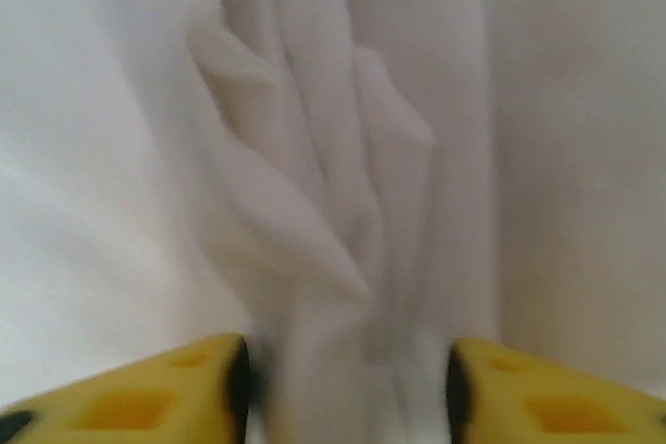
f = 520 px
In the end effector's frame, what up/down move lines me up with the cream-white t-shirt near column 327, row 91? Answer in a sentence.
The TCP, moving up or down in the tool frame to center on the cream-white t-shirt near column 327, row 91, needs to go 4.2 cm up.

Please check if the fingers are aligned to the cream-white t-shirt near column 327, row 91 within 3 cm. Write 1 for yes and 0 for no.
0

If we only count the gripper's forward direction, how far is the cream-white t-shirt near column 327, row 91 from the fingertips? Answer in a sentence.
In the gripper's forward direction, the gap from the tips to the cream-white t-shirt near column 327, row 91 measures 3.0 cm.

